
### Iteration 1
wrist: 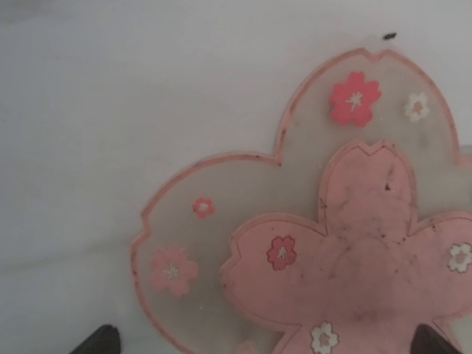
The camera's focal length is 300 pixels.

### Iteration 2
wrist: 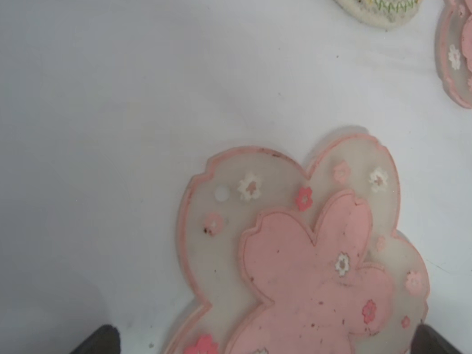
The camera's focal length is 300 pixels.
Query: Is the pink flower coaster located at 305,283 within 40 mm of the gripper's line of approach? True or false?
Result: true
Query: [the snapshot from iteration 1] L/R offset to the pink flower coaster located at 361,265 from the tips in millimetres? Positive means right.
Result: 34
